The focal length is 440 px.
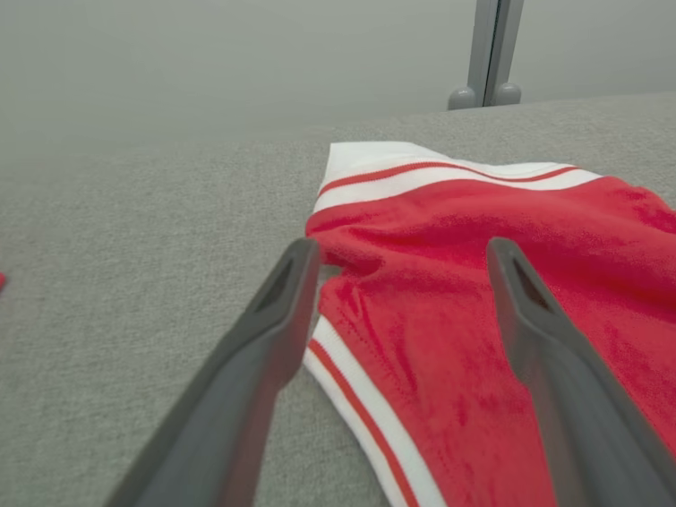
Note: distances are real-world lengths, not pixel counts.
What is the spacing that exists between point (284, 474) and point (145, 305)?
0.095 meters

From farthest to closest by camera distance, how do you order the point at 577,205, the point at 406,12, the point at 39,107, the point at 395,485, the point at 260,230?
the point at 39,107, the point at 406,12, the point at 260,230, the point at 577,205, the point at 395,485

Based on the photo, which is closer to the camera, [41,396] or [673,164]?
[41,396]

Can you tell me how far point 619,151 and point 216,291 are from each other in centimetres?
24.0

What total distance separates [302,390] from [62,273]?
13.1 centimetres

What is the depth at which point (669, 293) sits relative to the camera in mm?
142

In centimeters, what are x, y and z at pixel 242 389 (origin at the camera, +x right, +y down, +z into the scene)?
(-1.4, 2.1, 7.3)

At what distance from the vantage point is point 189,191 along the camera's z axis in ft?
0.844

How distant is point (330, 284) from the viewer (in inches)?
6.80

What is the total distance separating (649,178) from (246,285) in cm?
22.1

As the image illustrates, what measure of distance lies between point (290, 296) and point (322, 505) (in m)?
0.079

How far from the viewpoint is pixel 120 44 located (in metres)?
0.513

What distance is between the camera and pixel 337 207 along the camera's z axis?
180 mm

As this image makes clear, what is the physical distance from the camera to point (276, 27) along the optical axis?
50.4cm

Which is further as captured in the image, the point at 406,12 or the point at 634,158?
the point at 406,12

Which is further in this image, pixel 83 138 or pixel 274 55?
pixel 83 138

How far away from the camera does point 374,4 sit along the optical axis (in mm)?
489

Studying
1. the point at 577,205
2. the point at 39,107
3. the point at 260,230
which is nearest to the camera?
the point at 577,205

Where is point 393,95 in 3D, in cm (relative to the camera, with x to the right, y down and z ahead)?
(7.4, -21.2, 57.0)

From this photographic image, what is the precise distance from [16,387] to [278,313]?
144 millimetres

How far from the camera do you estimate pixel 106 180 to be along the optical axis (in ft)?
0.919

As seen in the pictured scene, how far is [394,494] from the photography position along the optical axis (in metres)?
0.129

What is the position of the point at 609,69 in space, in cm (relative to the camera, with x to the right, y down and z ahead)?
(39.0, -26.7, 55.8)
